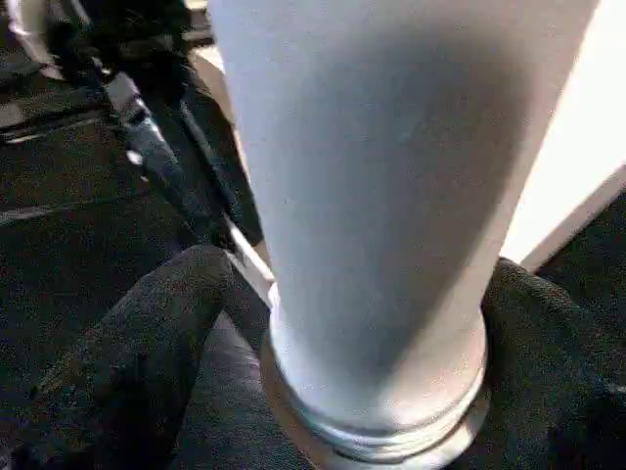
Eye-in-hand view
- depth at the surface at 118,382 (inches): 2.5
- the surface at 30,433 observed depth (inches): 2.2
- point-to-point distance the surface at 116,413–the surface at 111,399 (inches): 0.1
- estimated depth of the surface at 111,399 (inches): 2.5
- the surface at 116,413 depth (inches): 2.5
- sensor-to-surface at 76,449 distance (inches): 2.2
